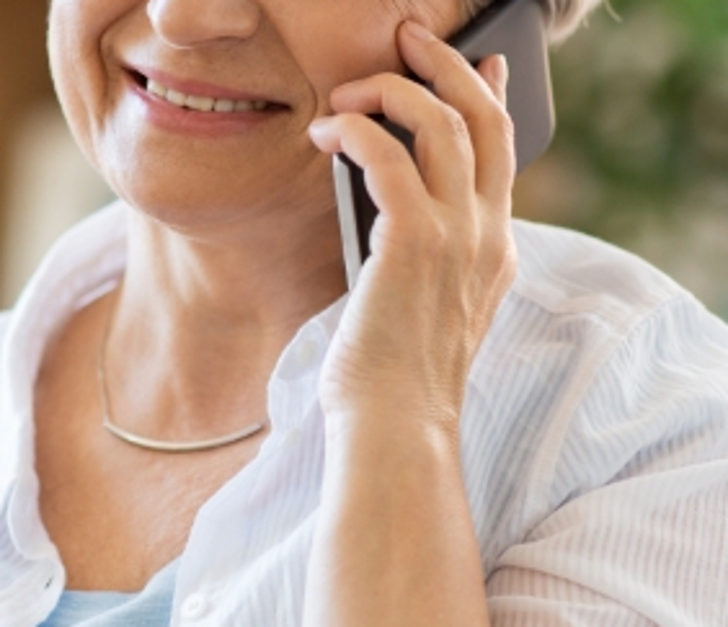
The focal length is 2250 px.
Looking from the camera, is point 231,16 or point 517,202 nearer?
point 231,16

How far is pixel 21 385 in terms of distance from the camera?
4.92ft

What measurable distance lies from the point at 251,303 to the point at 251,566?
22 cm

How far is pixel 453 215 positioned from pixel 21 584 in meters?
0.35

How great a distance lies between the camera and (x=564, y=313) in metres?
1.35

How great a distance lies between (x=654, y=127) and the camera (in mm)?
3113

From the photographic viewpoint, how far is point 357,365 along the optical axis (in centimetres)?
124

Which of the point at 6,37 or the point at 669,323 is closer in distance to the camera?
the point at 669,323

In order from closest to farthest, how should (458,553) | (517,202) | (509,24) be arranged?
(458,553) → (509,24) → (517,202)

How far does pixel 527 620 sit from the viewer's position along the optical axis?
120 cm

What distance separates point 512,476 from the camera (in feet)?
4.24

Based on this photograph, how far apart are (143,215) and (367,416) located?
287mm

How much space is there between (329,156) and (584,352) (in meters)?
0.21

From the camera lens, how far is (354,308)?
1.26 meters

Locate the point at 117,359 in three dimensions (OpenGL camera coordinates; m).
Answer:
(-0.17, -0.03, -1.53)

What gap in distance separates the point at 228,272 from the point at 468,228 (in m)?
0.22

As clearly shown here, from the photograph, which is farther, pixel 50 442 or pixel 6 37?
pixel 6 37

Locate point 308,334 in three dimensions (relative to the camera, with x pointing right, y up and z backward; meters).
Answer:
(-0.03, -0.01, -1.36)

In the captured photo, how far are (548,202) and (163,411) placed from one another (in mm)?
1933

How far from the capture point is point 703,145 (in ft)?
10.3

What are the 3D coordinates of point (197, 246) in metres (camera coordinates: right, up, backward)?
(-0.11, 0.04, -1.45)

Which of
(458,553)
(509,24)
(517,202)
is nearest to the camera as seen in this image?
(458,553)

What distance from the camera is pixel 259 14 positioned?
136 centimetres
